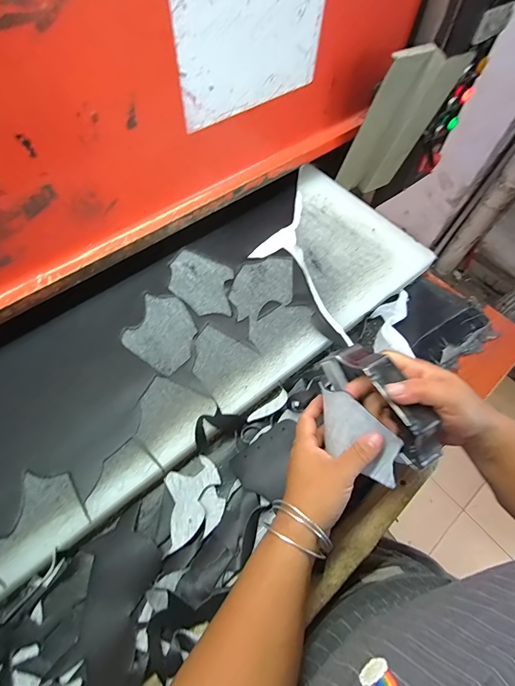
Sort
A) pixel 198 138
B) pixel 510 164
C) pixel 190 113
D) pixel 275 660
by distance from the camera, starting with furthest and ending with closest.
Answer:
pixel 510 164 → pixel 198 138 → pixel 190 113 → pixel 275 660

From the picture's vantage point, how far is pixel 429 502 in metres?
1.34

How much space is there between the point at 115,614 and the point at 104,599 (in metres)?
0.02

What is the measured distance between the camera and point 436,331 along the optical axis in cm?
57.1

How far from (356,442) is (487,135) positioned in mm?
1728

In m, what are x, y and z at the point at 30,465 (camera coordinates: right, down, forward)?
(-0.271, 0.147, 0.413)

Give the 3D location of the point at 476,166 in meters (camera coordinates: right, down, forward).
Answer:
(0.997, -0.801, 1.570)

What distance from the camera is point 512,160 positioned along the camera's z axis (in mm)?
1467

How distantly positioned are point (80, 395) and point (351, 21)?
679 mm

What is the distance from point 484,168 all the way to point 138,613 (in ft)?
6.52

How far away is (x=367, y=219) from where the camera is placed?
657mm

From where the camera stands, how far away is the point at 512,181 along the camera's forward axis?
59.31 inches

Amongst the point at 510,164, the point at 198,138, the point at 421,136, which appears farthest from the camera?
the point at 510,164

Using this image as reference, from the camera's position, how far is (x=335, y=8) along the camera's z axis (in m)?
0.49

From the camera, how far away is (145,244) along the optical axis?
0.53 metres

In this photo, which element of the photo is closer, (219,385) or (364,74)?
(219,385)

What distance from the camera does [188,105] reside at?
0.45 m

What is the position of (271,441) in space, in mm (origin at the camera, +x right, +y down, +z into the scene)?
(18, 128, 448)

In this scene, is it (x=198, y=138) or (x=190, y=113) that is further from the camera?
(x=198, y=138)

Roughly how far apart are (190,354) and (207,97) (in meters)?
0.35

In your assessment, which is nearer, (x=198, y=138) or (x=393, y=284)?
(x=198, y=138)

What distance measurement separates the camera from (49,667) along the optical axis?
346 mm

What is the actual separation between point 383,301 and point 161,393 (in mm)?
389
